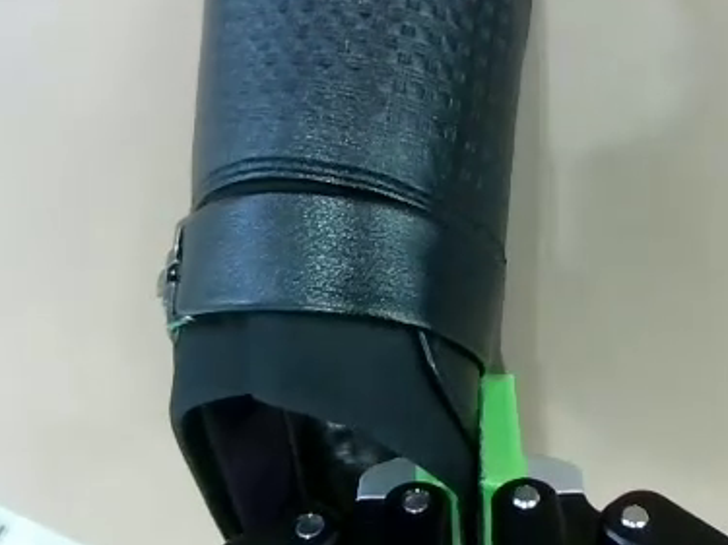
the point at <39, 501> depth value	0.349 meters
the point at <96, 208> camera distance	0.254 meters
sensor-to-point at <360, 32> distance	0.131 meters
deeper of the point at <377, 183> and the point at <668, 146>	the point at <668, 146>
the point at <476, 206> camera depth	0.135 meters
